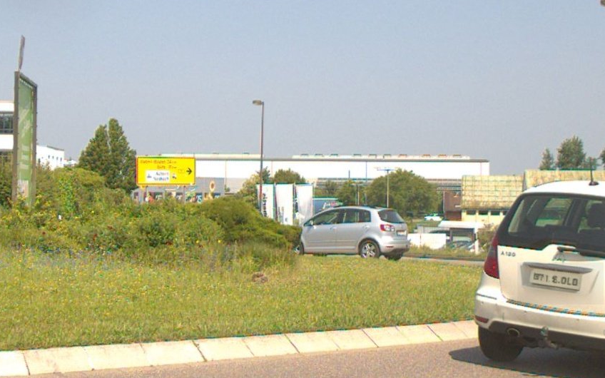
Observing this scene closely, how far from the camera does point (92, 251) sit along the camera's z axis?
15195 millimetres

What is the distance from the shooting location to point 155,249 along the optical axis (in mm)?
17059

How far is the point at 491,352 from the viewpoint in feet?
33.1

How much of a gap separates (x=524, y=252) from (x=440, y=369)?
114 cm

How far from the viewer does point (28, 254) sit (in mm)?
14271

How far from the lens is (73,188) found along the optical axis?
226ft

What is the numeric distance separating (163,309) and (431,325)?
8.96ft

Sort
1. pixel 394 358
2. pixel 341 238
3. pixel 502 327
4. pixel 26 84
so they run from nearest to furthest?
pixel 502 327, pixel 394 358, pixel 26 84, pixel 341 238

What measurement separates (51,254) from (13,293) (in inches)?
109

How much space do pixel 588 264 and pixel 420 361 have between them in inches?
67.7

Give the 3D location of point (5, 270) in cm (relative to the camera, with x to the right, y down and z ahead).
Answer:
(-355, 93, 1360)

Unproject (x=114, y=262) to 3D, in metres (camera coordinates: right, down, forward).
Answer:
(-2.46, 0.92, 14.92)

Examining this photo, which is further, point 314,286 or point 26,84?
point 26,84

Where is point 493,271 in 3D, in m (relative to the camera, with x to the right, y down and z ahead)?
(1.57, 0.65, 9.63)

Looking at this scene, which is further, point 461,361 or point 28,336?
point 461,361

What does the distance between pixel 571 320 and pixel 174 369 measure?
10.2 ft

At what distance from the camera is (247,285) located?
14493 millimetres

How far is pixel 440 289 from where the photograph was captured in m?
16.1

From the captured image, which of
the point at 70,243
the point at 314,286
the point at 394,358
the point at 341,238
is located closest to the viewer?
the point at 394,358

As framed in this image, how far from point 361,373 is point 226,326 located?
1582mm

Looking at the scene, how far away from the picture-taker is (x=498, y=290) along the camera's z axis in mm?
9581

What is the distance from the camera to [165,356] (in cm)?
943

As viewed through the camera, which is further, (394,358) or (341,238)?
(341,238)
